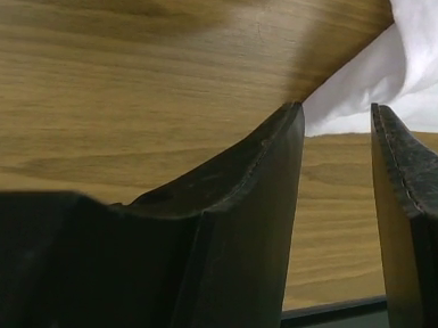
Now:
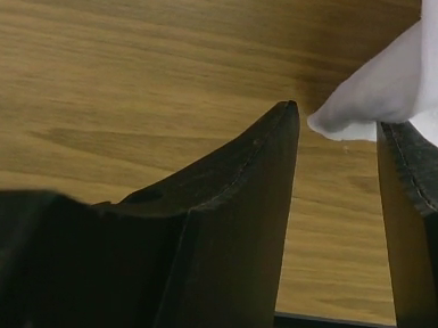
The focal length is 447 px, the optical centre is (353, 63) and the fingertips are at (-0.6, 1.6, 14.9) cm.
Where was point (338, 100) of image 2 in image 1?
[323, 100]
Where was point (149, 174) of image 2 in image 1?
[125, 194]
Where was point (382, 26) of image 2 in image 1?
[344, 45]
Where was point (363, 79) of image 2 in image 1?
[348, 79]
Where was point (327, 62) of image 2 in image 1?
[303, 73]
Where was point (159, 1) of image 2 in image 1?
[183, 28]
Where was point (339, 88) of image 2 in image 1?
[317, 92]
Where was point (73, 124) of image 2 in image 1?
[57, 152]
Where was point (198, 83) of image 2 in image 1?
[197, 99]
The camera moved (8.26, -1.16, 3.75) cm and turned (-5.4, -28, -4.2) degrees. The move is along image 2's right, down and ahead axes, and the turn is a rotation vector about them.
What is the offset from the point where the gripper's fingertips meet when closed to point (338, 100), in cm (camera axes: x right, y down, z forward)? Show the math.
Same point in image 1: (323, 100)
Lens distortion: small
With the camera's turn undone = (323, 100) rotated by (5.4, 28, 4.2) degrees = (552, 65)
Shift in x = 552 - 338 = 214 px
Pixels from centre = 552 - 353 = 199 px
Depth = (focal length * move right - pixels from centre * move ahead) / shift = (447 * 8.26 - 199 * 3.75) / 214 = (3692.22 - 746.25) / 214 = 2945.97 / 214 = 13.8 cm
Right of the camera = (x - centre x) * depth / focal length = (338 - 353) * 13.8 / 447 = -0.5 cm
Down from the camera = (y - centre y) * depth / focal length = (100 - 63) * 13.8 / 447 = 1.1 cm
From the fingertips = (right, down, depth) - fingertips = (-0.5, 1.1, 13.8) - (-0.6, 1.6, 14.9) = (0.1, -0.5, -1.1) cm
Is that point where the fingertips would close? maybe
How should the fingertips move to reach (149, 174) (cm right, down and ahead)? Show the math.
Same point in image 1: (125, 194)
Lens distortion: small
With the camera's turn undone = (125, 194) rotated by (5.4, 28, 4.2) degrees = (356, 130)
Shift in x = 356 - 149 = 207 px
Pixels from centre = 356 - 353 = 3 px
Depth = (focal length * move right - pixels from centre * move ahead) / shift = (447 * 8.26 - 3 * 3.75) / 207 = (3692.22 - 11.25) / 207 = 3680.97 / 207 = 17.8 cm
Right of the camera = (x - centre x) * depth / focal length = (149 - 353) * 17.8 / 447 = -8.1 cm
Down from the camera = (y - centre y) * depth / focal length = (174 - 63) * 17.8 / 447 = 4.4 cm
From the fingertips = (right, down, depth) - fingertips = (-8.1, 4.4, 17.8) - (-0.6, 1.6, 14.9) = (-7.5, 2.8, 2.9) cm
Is that point where the fingertips would close? no
